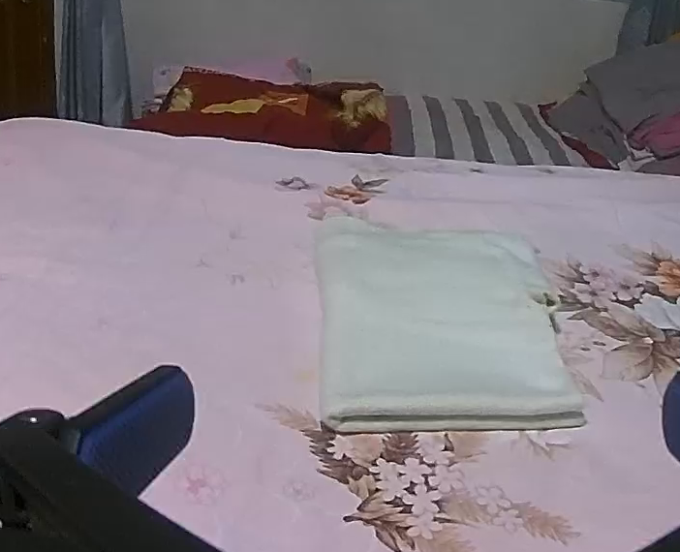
In camera coordinates, the spot at pixel (228, 375) has a depth of 21 inches.
The spot at pixel (312, 415) lies at a distance from the spot at pixel (525, 277) of about 9 inches.
Seen from the camera, the spot at pixel (607, 46) lies at a depth of 88 inches.
The 3D distance between the spot at pixel (228, 375) and the spot at pixel (199, 23) comes to 77 inches.
Ranking the spot at pixel (312, 415) and the spot at pixel (388, 172) by depth, the farther comes out as the spot at pixel (388, 172).
Between the spot at pixel (199, 23) and the spot at pixel (525, 277), the nearer to the camera turns out to be the spot at pixel (525, 277).
